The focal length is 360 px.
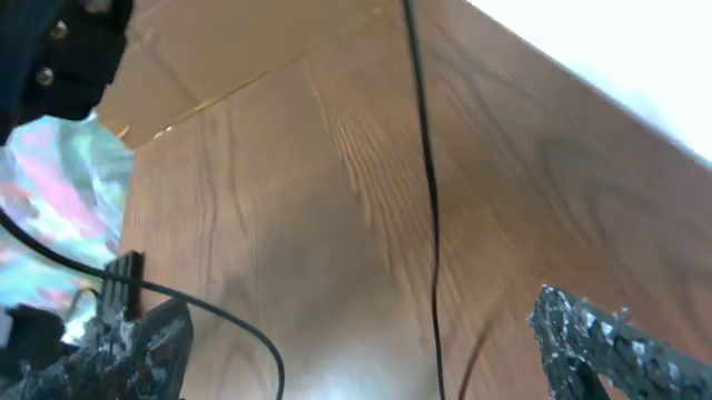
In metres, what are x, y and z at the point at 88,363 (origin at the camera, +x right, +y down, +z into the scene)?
(-0.047, 0.029, 0.064)

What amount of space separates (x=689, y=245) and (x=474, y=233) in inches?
7.74

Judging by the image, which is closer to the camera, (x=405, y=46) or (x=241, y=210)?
(x=241, y=210)

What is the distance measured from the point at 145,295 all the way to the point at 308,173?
32.7 cm

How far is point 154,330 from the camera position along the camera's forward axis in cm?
8.1

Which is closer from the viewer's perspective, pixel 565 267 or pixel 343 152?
pixel 565 267

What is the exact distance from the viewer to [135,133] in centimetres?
85.7

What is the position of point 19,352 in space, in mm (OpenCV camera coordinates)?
(-377, 175, 406)

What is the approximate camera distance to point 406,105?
599 millimetres

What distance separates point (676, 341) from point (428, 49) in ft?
1.802

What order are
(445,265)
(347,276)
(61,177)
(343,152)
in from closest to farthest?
(445,265) → (347,276) → (343,152) → (61,177)

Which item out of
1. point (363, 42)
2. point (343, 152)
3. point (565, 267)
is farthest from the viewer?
point (363, 42)

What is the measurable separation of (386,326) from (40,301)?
4.282 feet

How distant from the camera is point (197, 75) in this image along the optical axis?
31.48 inches

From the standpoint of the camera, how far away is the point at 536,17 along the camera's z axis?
0.524m

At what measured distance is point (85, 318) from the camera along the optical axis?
1.802 feet

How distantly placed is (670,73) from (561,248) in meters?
0.208

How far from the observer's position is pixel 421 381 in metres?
0.360

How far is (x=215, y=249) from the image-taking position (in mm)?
574

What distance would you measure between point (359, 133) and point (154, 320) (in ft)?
1.769

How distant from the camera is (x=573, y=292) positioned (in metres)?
0.355

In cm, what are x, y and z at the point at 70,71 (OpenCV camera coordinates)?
(-12.6, -5.7, 15.9)
